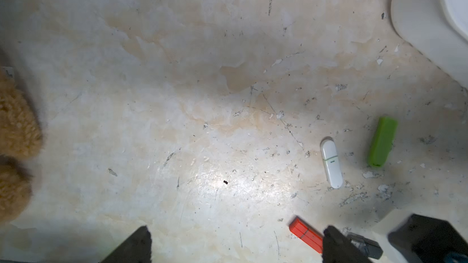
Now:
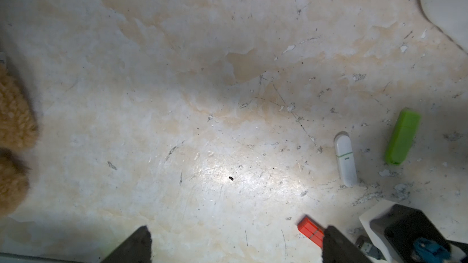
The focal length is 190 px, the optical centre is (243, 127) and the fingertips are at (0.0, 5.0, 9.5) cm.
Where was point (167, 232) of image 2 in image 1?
[165, 236]
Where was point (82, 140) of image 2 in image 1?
[84, 148]
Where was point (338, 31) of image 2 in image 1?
[321, 46]
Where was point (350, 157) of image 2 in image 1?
[335, 160]
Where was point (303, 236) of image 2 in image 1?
[294, 236]
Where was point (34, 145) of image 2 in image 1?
[38, 154]
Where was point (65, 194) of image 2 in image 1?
[66, 200]
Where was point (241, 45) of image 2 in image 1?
[233, 59]
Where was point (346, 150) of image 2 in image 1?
[331, 154]
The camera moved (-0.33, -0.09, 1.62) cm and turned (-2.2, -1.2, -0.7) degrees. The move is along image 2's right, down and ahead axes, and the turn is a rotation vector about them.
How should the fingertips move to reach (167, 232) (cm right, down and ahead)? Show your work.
Match in image 1: (165, 236)
Lens distortion: small
Without the rotation = (165, 236) rotated by (2.2, 1.2, 0.7) degrees = (170, 225)
Parallax in y = 225 - 232 = -7 px, too small to triangulate
Depth ≈ 22.1 cm
Right of the camera ≈ -8.8 cm
Down from the camera ≈ 11.5 cm
From the fingertips = (right, down, depth) - fingertips = (-8.8, 11.5, 22.1) - (0.0, 5.0, 9.5) = (-8.8, 6.5, 12.6) cm
Between the fingers? no
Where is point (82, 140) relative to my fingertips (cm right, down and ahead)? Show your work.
Match in image 1: (84, 148)
Lens distortion: small
Without the rotation = (84, 148) rotated by (2.2, 1.2, 0.7) degrees = (91, 138)
Parallax in x = 91 - 82 = 9 px, too small to triangulate
Depth ≈ 19.6 cm
Right of the camera = (x - centre x) · depth / focal length = (82 - 243) · 19.6 / 190 = -16.6 cm
Down from the camera = (y - centre y) · depth / focal length = (140 - 127) · 19.6 / 190 = 1.3 cm
From the fingertips = (right, down, depth) - fingertips = (-16.6, 1.3, 19.6) - (0.0, 5.0, 9.5) = (-16.6, -3.7, 10.1) cm
Between the fingers? no
